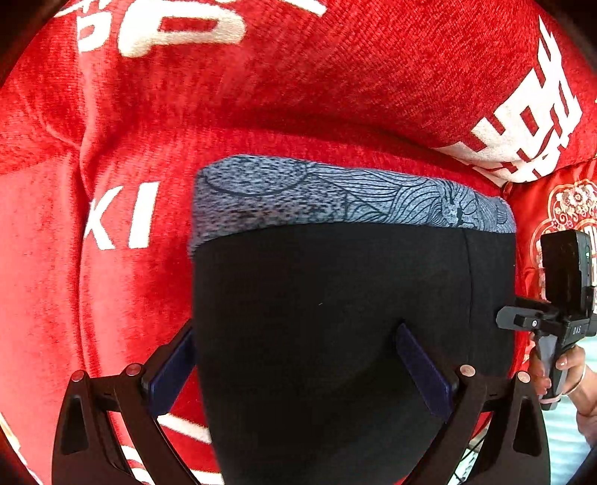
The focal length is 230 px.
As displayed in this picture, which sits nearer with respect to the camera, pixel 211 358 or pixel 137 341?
pixel 211 358

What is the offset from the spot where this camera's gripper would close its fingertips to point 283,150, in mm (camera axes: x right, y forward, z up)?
(-14, 42, 118)

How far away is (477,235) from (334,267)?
13.7 cm

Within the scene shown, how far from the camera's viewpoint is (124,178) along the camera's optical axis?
0.134m

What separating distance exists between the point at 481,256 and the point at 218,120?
233 millimetres

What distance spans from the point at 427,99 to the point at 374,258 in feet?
0.416

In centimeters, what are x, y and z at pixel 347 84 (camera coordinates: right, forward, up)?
(2.9, 11.3, 10.7)

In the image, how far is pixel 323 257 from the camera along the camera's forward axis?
102 mm

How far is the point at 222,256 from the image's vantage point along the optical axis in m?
0.090

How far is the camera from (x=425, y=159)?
9.11 inches

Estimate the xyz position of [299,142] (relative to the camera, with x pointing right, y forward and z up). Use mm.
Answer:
(-1, 177, 94)

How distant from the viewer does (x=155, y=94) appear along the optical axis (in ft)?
0.327

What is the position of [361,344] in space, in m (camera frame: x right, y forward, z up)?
(0.029, 0.101, -0.043)

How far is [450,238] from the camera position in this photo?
0.135 metres

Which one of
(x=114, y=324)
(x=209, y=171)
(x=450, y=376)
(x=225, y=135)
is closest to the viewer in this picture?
(x=450, y=376)

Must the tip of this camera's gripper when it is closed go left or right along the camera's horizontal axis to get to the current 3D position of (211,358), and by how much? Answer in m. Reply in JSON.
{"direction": "left", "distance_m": 0.036}

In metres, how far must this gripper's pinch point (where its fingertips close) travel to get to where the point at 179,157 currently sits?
0.143

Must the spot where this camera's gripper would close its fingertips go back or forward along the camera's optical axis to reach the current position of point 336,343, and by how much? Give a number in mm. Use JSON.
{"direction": "back", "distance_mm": 33}

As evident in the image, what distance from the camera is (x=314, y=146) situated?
0.593 feet

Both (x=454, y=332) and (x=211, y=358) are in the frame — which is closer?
(x=211, y=358)

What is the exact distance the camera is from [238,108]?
0.137 meters

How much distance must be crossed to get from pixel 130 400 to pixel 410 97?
0.217 meters

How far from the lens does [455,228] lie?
139 mm

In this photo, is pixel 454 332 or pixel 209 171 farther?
pixel 454 332

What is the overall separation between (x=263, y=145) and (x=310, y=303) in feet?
0.437

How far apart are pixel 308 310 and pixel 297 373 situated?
2.8 centimetres

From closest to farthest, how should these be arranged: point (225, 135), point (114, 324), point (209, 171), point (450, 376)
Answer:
point (450, 376), point (209, 171), point (114, 324), point (225, 135)
